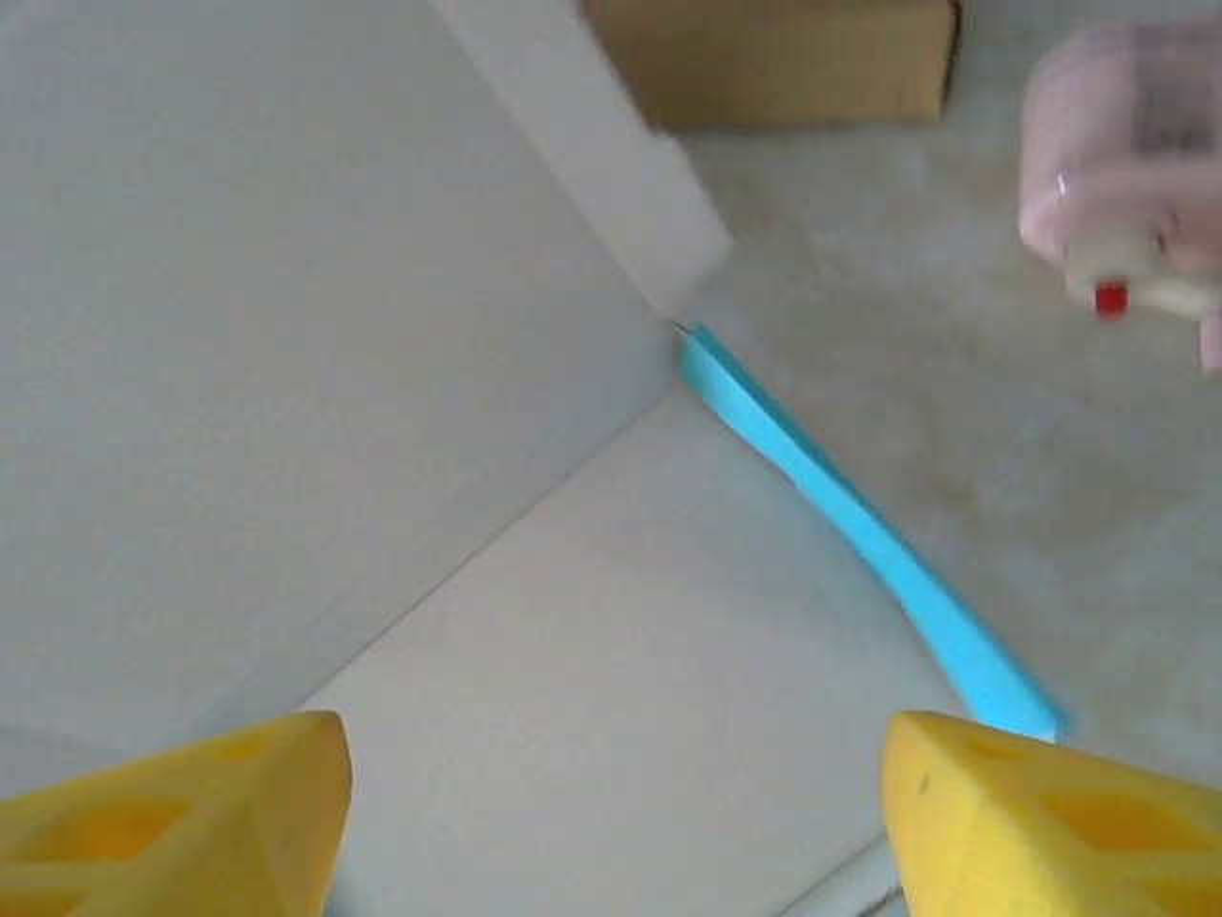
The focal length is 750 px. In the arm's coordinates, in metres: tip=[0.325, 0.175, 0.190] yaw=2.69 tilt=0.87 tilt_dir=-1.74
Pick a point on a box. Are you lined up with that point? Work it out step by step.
Box: at (701, 62)
Going straight down, the gripper lands at: (773, 755)
Error right in the picture ~ -0.003 m
Error up in the picture ~ 0.265 m
Picture right, in the arm's axes = (cos(yaw), sin(yaw)) = (cos(2.69), sin(2.69)) = (-0.900, 0.436)
Picture up, in the arm's axes = (-sin(yaw), cos(yaw)) = (-0.436, -0.900)
Move = error right * picture right + error up * picture up = -0.003 * (-0.900, 0.436) + 0.265 * (-0.436, -0.900) = (-0.113, -0.240) m
Goal = tip + move = (0.325, 0.175) + (-0.113, -0.240) = (0.212, -0.065) m
Distance to move = sqrt((-0.113)**2 + (-0.240)**2) = 0.265 m
Lined up (within 0.02 m)? 0.265 >= 0.02, so no
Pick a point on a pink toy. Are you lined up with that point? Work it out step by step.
Pink toy: at (1121, 119)
Going straight down, the gripper lands at: (773, 755)
Error right in the picture ~ 0.127 m
Error up in the picture ~ 0.181 m
Picture right, in the arm's axes = (cos(yaw), sin(yaw)) = (cos(2.69), sin(2.69)) = (-0.900, 0.436)
Picture up, in the arm's axes = (-sin(yaw), cos(yaw)) = (-0.436, -0.900)
Move = error right * picture right + error up * picture up = 0.127 * (-0.900, 0.436) + 0.181 * (-0.436, -0.900) = (-0.193, -0.108) m
Goal = tip + move = (0.325, 0.175) + (-0.193, -0.108) = (0.132, 0.067) m
Distance to move = sqrt((-0.193)**2 + (-0.108)**2) = 0.221 m
Lined up (within 0.02 m)? 0.221 >= 0.02, so no
